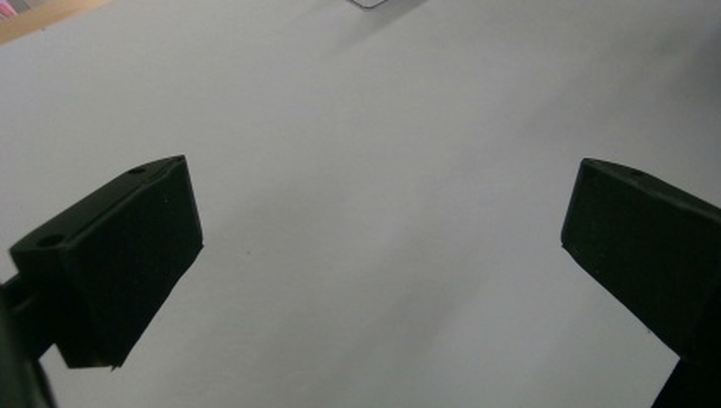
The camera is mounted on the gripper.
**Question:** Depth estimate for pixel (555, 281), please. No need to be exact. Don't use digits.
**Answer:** eighteen centimetres

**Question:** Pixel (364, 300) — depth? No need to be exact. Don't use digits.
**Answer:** eighteen centimetres

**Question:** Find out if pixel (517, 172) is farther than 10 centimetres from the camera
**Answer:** yes

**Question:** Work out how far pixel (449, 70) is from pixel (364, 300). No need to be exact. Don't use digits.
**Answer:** nineteen centimetres

